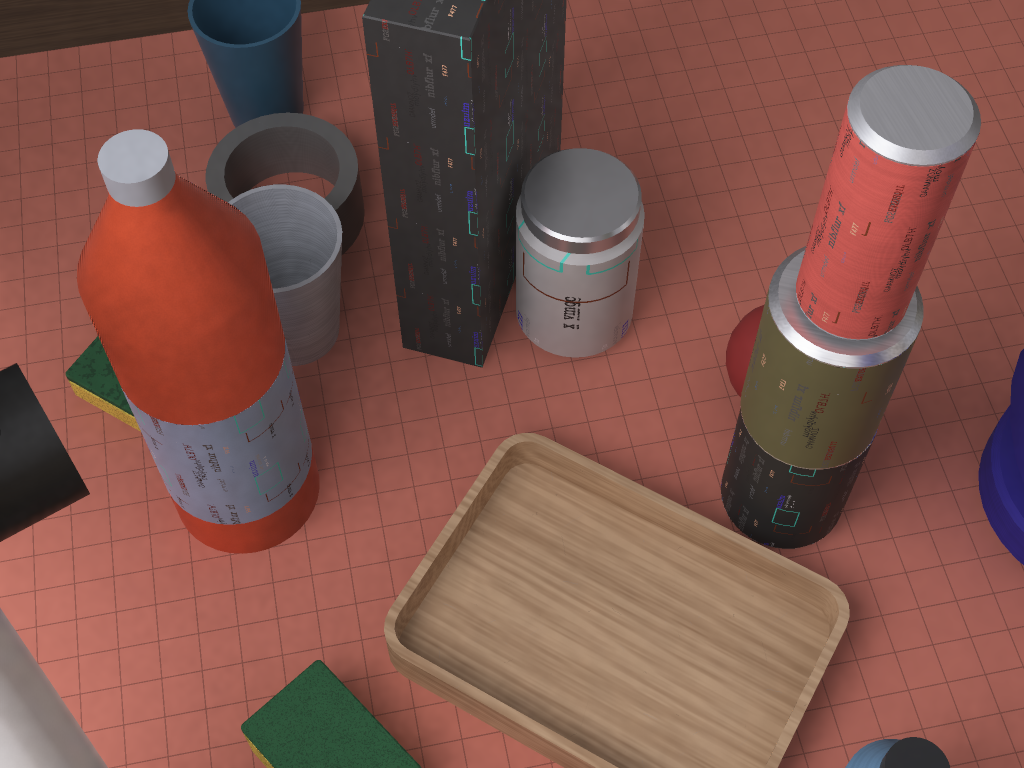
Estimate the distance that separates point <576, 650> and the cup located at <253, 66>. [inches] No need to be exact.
17 inches.
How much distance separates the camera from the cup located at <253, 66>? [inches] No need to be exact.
38 inches.
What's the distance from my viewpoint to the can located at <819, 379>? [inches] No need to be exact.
27 inches.
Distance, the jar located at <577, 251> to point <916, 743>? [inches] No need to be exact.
13 inches.
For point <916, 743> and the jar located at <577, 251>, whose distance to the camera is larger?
The jar located at <577, 251>.
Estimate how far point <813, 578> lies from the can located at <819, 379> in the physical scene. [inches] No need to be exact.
7 inches.
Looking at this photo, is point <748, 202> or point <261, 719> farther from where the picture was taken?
Point <748, 202>.
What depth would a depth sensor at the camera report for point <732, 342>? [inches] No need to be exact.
35 inches.
